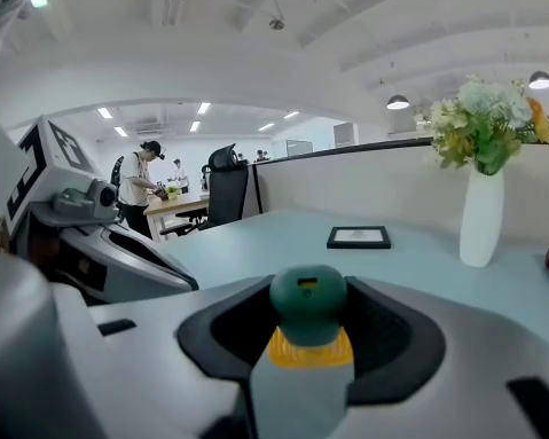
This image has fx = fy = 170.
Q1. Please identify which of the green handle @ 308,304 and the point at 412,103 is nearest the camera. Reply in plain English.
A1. Of the green handle @ 308,304 and the point at 412,103, the one in front from the camera's view is the green handle @ 308,304.

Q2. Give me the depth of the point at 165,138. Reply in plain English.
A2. The point at 165,138 sits 4.94 meters from the camera.

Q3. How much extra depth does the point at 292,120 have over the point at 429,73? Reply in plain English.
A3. The distance from the camera to the point at 292,120 exceeds that to the point at 429,73 by 2.75 meters.

